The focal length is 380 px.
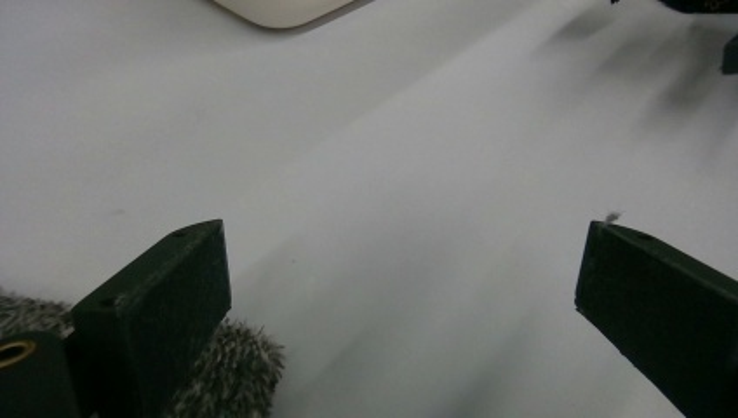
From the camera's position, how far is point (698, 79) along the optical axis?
9.11 inches

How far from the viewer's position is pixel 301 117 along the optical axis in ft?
0.67

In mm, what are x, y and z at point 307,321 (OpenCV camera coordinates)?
(-23, 41, 138)

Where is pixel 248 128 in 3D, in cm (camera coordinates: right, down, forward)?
(-6.3, -4.2, 19.7)

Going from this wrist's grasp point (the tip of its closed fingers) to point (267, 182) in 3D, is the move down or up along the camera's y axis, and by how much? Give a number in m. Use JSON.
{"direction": "up", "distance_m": 0.020}

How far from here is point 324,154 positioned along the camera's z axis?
187 millimetres

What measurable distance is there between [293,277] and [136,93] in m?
0.15

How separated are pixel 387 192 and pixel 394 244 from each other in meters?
0.03

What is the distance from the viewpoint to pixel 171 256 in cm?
7.2

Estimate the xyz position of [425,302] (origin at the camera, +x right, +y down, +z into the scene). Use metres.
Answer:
(0.021, 0.035, 0.143)

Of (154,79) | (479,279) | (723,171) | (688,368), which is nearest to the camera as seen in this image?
(688,368)

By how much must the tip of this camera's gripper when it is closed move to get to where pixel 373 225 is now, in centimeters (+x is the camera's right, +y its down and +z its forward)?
(-0.8, 0.0, 4.9)

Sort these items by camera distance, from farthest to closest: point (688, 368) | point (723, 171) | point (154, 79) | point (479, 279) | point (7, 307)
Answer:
point (154, 79) > point (723, 171) > point (479, 279) > point (7, 307) > point (688, 368)

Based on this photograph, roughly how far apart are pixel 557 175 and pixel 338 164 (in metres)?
0.11

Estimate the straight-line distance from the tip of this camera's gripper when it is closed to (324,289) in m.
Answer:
0.05

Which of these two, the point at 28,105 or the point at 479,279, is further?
the point at 28,105

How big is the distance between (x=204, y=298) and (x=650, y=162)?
0.695ft

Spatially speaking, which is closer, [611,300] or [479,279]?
[611,300]

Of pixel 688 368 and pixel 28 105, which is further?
pixel 28 105

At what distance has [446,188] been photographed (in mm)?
176

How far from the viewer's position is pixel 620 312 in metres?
0.08

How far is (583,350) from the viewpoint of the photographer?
13.3 centimetres

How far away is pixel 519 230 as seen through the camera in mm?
163

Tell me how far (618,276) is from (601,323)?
0.01 metres

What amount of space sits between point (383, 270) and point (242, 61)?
0.537 feet

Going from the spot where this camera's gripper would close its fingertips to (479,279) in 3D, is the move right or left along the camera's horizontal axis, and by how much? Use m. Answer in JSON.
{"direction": "right", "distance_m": 0.034}

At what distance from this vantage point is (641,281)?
7.7 cm
